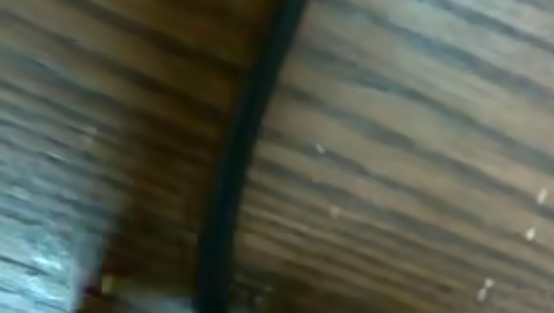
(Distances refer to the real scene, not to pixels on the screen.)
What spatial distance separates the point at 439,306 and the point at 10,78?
2.70 inches

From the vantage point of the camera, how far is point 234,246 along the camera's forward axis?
92 millimetres

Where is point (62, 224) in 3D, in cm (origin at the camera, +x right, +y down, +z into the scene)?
(-3.1, 1.0, 8.9)

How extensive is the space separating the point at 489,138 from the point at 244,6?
37 mm

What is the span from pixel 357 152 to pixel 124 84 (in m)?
0.032

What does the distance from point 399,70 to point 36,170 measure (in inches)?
1.99

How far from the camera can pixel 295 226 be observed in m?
0.092

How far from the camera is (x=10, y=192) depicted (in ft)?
0.286

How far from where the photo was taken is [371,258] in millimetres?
95

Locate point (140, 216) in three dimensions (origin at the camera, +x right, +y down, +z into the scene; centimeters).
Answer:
(-1.9, 0.8, 9.0)

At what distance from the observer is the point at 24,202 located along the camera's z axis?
0.088m

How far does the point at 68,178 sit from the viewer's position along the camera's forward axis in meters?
0.087

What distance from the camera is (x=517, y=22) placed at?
8.5 centimetres

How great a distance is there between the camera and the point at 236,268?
0.094 metres

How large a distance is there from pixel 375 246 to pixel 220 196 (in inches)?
0.92

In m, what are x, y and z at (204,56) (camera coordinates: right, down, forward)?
(-0.010, -0.013, 0.083)

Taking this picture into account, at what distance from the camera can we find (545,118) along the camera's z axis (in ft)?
0.293

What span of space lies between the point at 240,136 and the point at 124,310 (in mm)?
32
